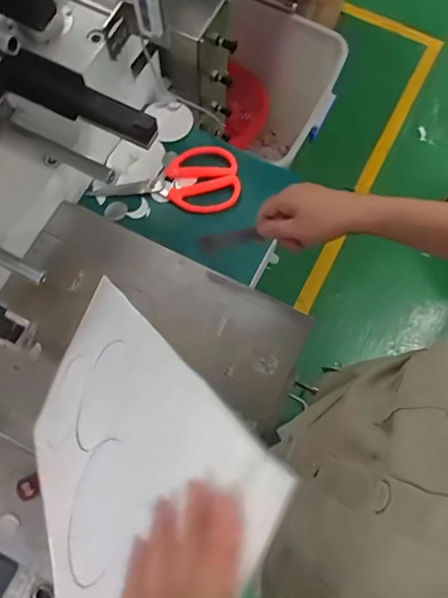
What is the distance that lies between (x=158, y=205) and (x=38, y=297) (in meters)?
0.214

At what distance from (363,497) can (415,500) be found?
39 mm

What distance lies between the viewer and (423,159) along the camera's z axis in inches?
65.61

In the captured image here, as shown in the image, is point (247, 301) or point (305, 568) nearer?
point (305, 568)

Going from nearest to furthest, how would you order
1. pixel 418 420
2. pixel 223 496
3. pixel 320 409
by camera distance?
1. pixel 223 496
2. pixel 418 420
3. pixel 320 409

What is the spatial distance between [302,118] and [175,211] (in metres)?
1.036

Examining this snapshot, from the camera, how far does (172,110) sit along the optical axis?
0.725 metres

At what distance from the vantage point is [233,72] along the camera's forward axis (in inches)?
55.95

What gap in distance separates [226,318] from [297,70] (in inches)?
44.00

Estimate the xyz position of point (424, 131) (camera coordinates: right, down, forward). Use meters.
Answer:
(0.725, -0.606, 1.657)

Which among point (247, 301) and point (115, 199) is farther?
point (115, 199)

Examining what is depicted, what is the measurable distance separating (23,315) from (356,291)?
1.115m

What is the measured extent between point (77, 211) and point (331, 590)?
0.539 metres

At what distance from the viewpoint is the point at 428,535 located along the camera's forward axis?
20.8 cm

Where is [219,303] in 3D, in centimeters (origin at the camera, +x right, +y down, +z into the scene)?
(-0.6, 0.6, 60.0)

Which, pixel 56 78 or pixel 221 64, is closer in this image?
pixel 56 78

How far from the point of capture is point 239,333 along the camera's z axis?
0.587m

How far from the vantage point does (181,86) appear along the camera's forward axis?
74.1cm

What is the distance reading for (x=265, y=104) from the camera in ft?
4.921

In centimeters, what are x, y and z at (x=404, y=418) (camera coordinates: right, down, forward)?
(10.4, 6.9, 26.5)

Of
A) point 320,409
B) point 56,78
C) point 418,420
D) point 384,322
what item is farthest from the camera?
point 384,322

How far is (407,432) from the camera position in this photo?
25.5 cm

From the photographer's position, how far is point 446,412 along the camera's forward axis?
0.234 m
